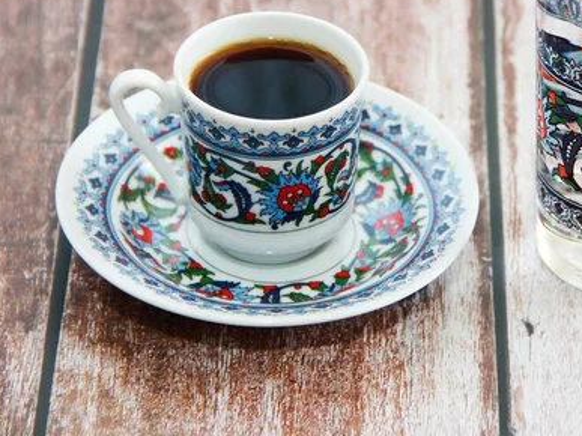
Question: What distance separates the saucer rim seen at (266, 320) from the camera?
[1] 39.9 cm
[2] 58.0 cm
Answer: 2

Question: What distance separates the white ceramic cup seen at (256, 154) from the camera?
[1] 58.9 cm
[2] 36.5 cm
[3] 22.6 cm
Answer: 1

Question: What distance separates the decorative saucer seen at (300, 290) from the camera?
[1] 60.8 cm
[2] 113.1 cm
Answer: 1

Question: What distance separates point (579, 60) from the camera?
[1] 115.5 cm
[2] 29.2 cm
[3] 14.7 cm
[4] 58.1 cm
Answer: 4

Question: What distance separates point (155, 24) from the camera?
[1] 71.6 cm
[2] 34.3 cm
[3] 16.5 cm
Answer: 1

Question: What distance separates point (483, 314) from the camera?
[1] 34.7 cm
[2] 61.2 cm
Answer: 2

